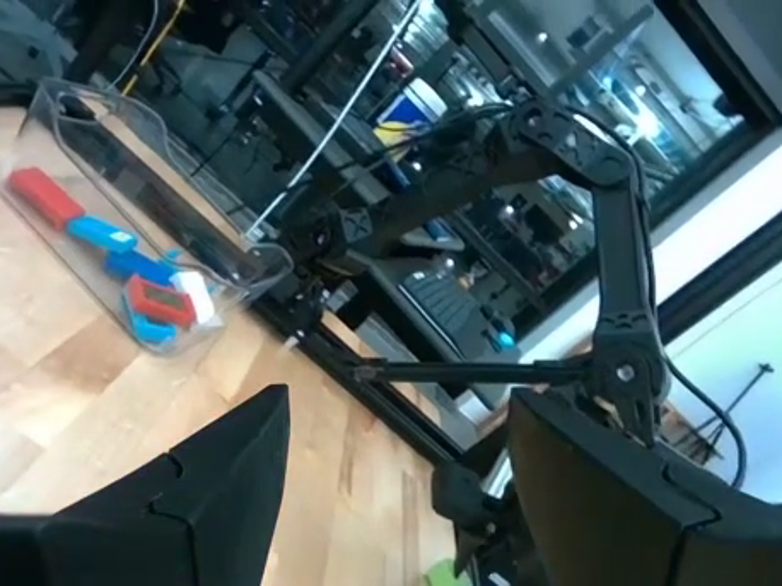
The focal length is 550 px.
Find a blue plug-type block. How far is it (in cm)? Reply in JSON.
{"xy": [87, 228], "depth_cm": 51.9}
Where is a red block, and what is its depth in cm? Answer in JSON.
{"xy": [35, 187], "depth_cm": 50.2}
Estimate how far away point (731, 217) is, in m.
3.089
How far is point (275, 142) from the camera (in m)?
1.121
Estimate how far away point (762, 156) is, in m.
3.092
